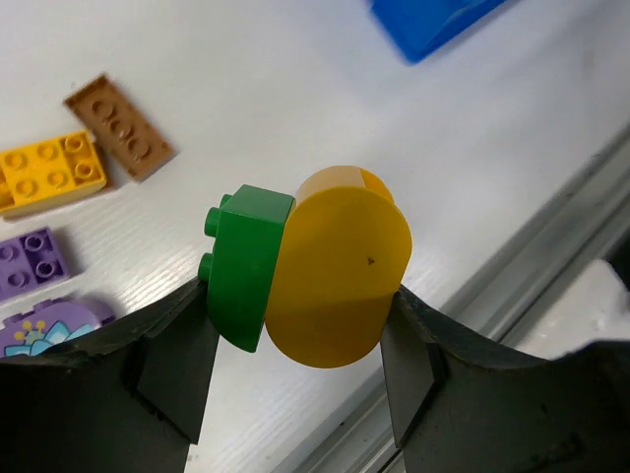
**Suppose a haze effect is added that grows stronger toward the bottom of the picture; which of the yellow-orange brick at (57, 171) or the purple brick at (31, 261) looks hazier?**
the purple brick

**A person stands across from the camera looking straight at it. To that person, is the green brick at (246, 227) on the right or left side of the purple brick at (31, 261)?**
left

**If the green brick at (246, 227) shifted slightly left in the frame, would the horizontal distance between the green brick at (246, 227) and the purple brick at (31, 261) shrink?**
yes

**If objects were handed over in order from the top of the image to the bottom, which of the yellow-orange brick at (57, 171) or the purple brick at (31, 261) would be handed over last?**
the purple brick

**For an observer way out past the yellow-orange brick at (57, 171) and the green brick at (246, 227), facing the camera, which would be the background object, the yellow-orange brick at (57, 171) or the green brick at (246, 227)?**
the green brick

